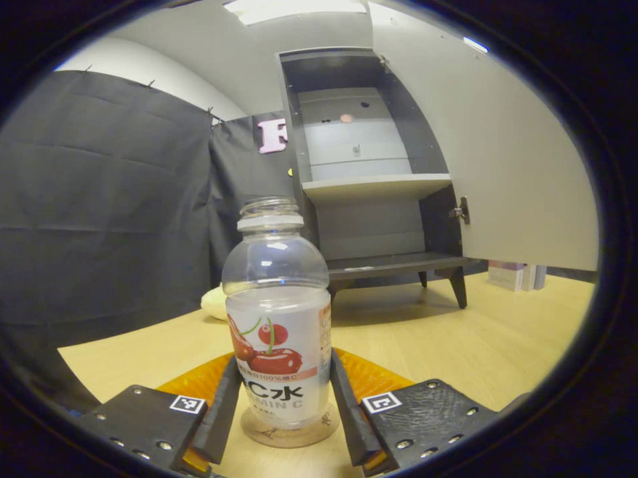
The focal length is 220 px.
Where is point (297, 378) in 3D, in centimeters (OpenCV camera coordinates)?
(-0.8, 8.8, 9.5)

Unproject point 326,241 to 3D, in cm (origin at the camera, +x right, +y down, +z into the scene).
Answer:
(2.4, 1.0, 65.4)

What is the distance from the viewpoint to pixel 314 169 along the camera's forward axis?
2.263ft

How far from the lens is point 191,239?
3.072 feet

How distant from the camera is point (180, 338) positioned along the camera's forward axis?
314 millimetres

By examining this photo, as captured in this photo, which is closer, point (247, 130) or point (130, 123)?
point (130, 123)

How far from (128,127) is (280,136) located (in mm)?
920

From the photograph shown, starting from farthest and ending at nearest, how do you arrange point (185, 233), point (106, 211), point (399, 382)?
1. point (185, 233)
2. point (106, 211)
3. point (399, 382)

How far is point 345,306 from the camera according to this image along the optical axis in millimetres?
532

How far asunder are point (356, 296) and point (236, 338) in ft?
1.848

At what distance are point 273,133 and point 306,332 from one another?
1.405 meters

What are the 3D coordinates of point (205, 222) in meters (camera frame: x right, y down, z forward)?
(-0.619, -0.105, 1.040)

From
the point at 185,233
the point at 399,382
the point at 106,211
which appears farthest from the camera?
the point at 185,233

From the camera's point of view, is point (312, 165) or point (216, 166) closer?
point (312, 165)

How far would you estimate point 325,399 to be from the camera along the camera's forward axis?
0.370 ft

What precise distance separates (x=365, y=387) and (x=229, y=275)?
0.105 m

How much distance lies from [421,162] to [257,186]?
83.8 centimetres

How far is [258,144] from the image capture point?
1.193m

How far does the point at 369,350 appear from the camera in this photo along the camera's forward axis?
11.40 inches

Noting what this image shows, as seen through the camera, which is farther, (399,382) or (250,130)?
(250,130)

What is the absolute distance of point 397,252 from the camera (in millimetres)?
643

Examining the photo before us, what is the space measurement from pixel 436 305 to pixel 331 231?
1.282 ft

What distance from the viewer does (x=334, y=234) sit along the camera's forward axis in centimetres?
65.3
